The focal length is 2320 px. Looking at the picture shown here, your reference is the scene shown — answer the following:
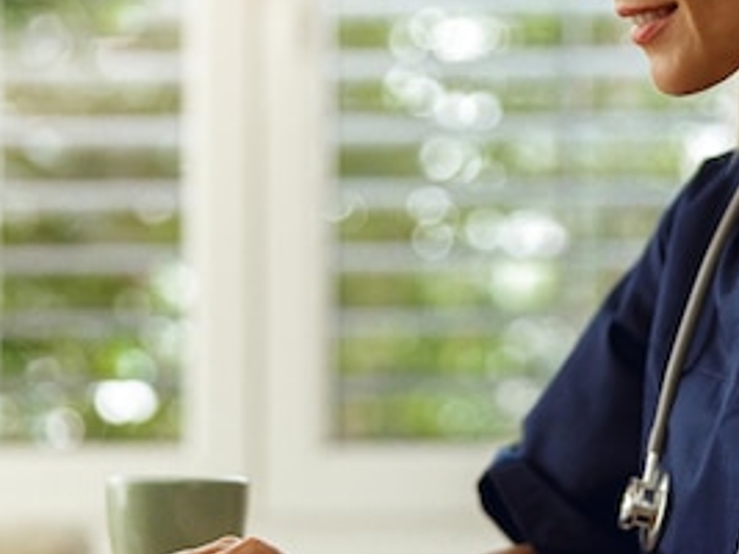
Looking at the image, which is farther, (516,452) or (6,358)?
(6,358)

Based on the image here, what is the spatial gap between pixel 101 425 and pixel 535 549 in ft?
5.10

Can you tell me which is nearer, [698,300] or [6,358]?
[698,300]

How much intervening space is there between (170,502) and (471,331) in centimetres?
164

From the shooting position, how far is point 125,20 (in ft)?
10.2

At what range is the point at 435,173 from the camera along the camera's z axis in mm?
3050

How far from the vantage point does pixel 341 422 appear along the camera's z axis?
3094mm

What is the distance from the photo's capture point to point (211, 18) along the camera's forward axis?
10.1 ft

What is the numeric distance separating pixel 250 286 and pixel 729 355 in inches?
63.0

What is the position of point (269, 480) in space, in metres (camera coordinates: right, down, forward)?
(-0.13, 0.27, 3.09)

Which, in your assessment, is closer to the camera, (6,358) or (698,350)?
(698,350)

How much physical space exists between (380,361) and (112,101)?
1.64ft

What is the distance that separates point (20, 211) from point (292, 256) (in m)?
0.37

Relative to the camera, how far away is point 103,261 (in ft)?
10.2

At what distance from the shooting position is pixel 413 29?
3.06m

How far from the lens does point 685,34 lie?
4.85ft

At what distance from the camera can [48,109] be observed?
313 cm

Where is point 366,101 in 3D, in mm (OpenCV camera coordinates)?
(-4, -232, 3068)

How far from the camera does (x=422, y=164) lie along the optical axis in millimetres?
3051

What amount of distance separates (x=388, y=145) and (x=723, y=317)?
153 cm

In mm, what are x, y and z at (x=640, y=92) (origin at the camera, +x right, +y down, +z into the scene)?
(358, -243, 3045)
